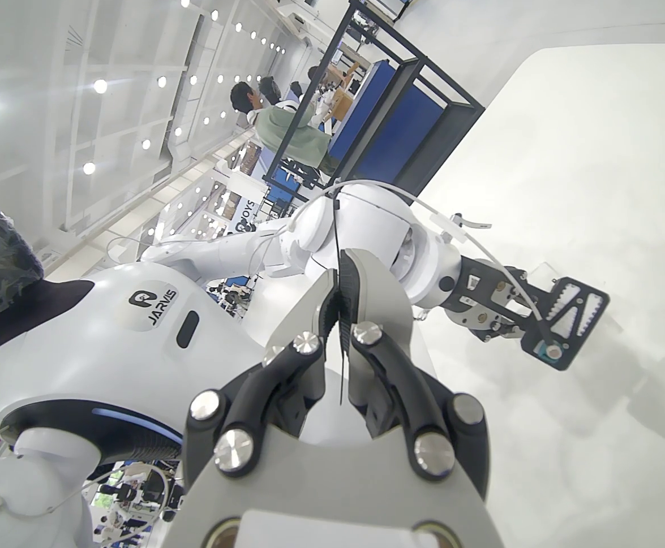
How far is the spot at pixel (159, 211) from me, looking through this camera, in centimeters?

around 488.3 cm

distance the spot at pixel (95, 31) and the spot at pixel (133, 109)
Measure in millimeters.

around 1270 mm

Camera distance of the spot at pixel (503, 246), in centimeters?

around 45.4 cm

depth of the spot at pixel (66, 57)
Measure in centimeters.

around 248.5 cm

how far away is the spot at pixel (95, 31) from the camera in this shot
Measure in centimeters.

around 260.0 cm

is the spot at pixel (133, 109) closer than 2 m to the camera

no

